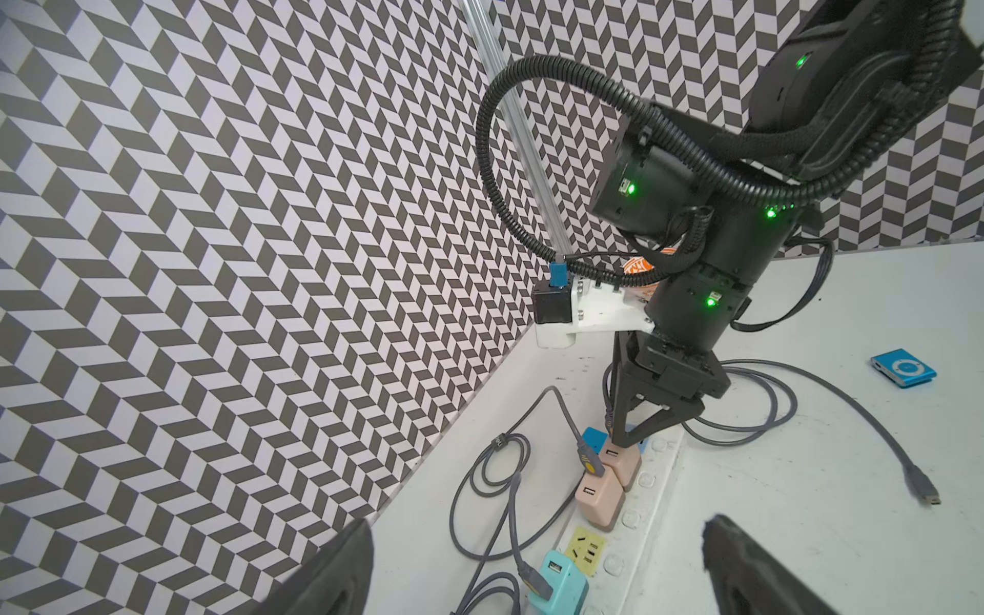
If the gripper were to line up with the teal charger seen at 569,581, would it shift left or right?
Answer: Right.
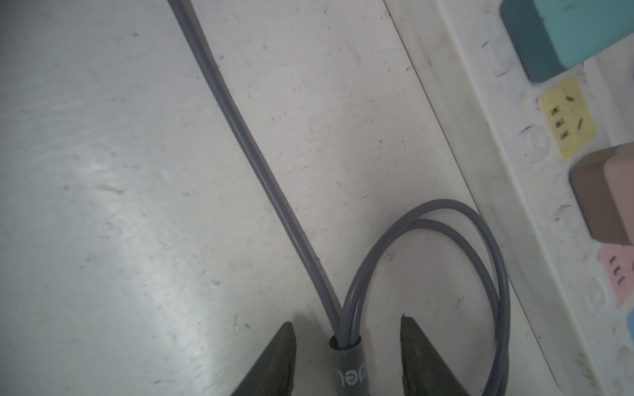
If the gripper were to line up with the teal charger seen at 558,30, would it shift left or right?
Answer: Right.
